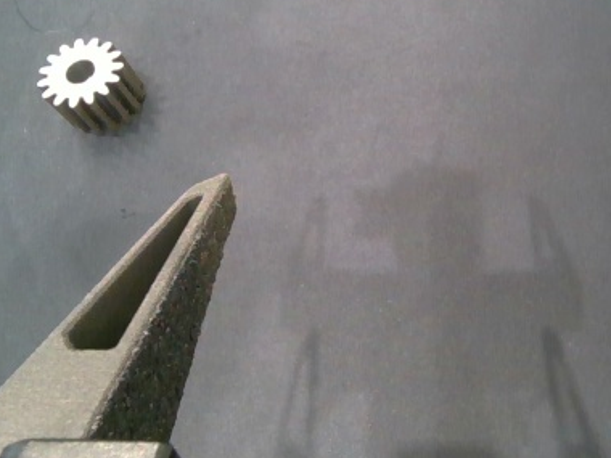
Q1. Has the surface at (x=513, y=23) got more than 12 centimeters of space between it and the camera? Reply YES or NO.
A1. YES

Q2. Has the surface at (x=553, y=57) got more than 12 centimeters of space between it and the camera? Reply YES or NO.
A2. YES

Q3. Has the surface at (x=404, y=230) got more than 10 centimeters of space between it and the camera? Reply YES or NO.
A3. YES

Q4. Has the surface at (x=483, y=396) got more than 51 centimeters of space between it and the camera? Reply YES or NO.
A4. NO

